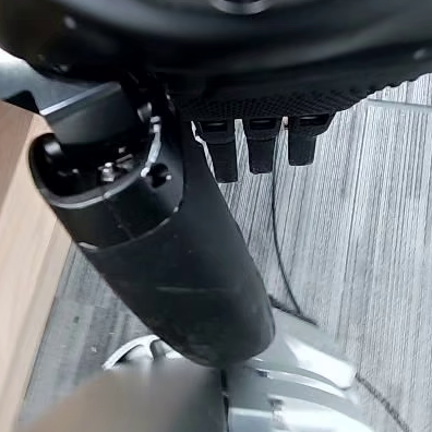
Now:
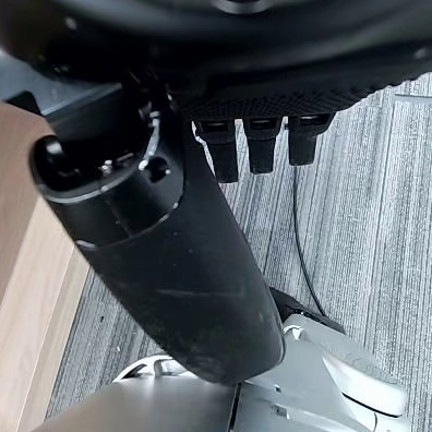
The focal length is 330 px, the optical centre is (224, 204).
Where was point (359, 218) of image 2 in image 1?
[334, 218]
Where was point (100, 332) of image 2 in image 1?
[75, 333]
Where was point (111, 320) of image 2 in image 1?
[87, 320]
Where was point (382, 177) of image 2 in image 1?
[355, 179]
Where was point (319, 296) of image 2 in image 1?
[295, 293]
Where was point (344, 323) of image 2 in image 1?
[319, 319]
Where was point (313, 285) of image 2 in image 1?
[290, 283]
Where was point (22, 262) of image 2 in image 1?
out of view
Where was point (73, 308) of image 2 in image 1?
[46, 309]
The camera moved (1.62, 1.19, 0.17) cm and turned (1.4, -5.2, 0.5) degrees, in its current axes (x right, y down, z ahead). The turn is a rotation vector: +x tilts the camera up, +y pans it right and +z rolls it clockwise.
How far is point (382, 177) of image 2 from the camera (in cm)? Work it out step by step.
Match in image 1: (355, 179)
Lens distortion: small
With the camera's turn undone = (355, 179) rotated by (-1.4, 5.2, -0.5) degrees = (391, 185)
Parallax in x = 391 − 382 = 9 px, too small to triangulate
Estimated depth ≈ 55.7 cm
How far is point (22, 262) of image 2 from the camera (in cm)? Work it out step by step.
Match in image 1: out of view, so can't triangulate
Estimated depth ≈ 57.9 cm
